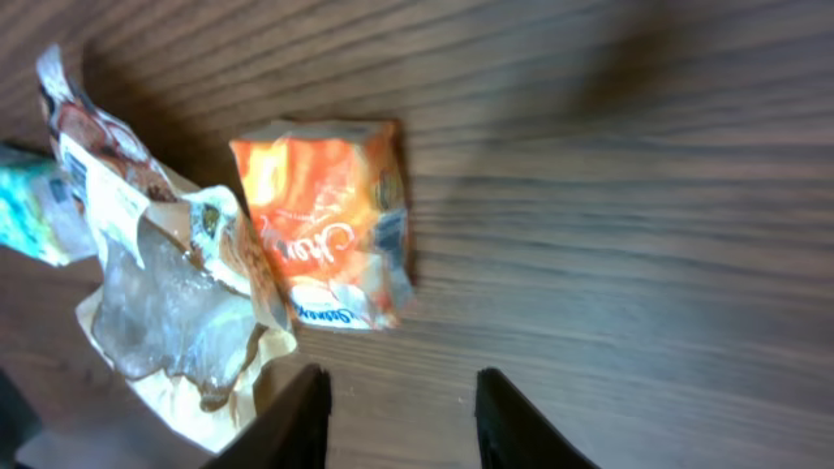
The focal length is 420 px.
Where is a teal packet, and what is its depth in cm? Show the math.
Pixel: (44, 229)
Endpoints: (48, 159), (48, 263)
Span in pixels = 263 - 159 = 104 px
True span ≈ 5.3 cm
Distance from the camera = focal length * true span / span in pixels = 420 * 5.3 / 104 = 21.4 cm
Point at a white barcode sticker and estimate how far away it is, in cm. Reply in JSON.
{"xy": [117, 203], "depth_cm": 16.7}
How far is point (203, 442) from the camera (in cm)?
22.7
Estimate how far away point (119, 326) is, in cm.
21.4
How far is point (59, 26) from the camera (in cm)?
18.0
